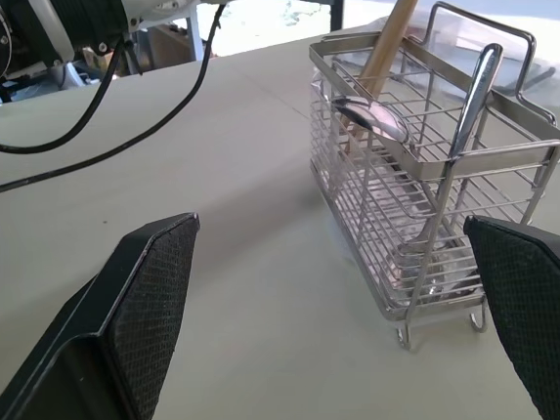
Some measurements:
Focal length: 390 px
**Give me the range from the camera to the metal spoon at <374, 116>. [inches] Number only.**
7.9

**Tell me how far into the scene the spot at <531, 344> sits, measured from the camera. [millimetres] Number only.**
76

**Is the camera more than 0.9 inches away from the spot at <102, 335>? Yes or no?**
Yes.

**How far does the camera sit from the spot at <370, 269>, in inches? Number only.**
12.1

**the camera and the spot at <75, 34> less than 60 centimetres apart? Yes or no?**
Yes.

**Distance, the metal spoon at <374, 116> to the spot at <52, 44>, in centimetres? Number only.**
20.2

